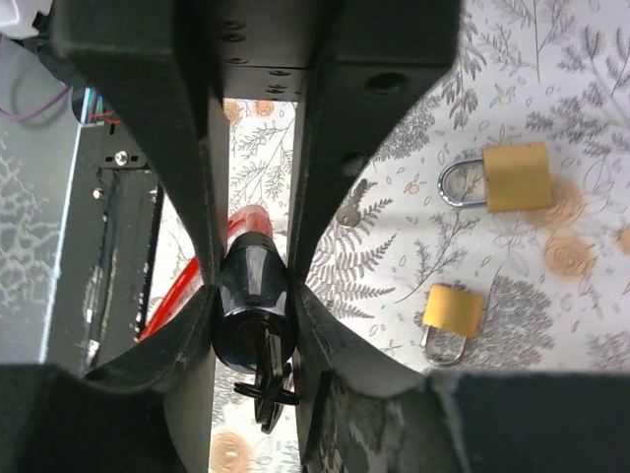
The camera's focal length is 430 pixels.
The gap from the gripper tips to the larger brass padlock located at (516, 163) is around 250 mm.
